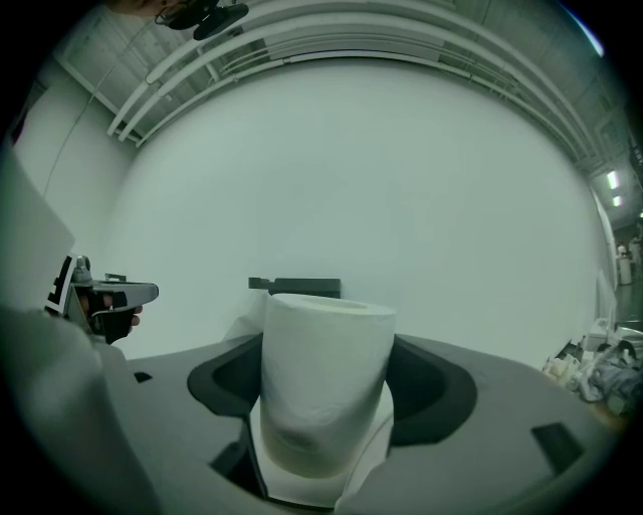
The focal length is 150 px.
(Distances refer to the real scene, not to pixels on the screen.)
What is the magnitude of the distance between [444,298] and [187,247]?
784 mm

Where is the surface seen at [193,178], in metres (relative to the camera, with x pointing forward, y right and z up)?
(0.485, -0.555, 0.338)

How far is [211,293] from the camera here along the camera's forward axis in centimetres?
37.9

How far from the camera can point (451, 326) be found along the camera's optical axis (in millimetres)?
293

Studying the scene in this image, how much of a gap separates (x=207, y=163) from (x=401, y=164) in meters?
0.741

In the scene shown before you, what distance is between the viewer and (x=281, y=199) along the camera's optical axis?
399 mm

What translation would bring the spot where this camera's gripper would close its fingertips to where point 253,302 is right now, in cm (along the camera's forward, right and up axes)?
(25.3, -17.1, -6.1)

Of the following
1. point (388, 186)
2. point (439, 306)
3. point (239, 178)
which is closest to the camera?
point (439, 306)

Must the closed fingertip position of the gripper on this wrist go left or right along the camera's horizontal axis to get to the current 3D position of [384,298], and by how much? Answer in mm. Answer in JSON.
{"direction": "right", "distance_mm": 145}

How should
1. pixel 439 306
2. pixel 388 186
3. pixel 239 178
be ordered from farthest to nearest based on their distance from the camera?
pixel 239 178 > pixel 388 186 > pixel 439 306

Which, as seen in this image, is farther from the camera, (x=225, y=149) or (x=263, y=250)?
(x=225, y=149)

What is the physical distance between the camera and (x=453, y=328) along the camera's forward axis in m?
0.291

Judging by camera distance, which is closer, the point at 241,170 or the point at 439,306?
the point at 439,306

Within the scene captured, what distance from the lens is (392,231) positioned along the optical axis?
348 mm

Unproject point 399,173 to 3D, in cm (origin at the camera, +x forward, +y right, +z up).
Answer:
(37.4, 21.6, 24.1)

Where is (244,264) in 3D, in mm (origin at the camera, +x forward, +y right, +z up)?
(379, -211, -17)

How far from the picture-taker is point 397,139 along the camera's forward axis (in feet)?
1.311

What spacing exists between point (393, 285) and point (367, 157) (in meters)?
0.369

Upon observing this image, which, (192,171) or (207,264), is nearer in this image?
(207,264)

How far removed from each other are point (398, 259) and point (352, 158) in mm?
318

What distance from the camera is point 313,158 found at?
0.415 metres

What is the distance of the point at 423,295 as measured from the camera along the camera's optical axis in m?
0.315

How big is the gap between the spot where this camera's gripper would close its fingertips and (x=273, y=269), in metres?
0.286

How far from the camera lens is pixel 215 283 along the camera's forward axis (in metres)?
0.382

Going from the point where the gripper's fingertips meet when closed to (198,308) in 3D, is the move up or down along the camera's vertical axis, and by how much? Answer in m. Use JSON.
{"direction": "down", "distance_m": 0.103}

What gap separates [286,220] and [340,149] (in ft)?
0.928

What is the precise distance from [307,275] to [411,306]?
0.254m
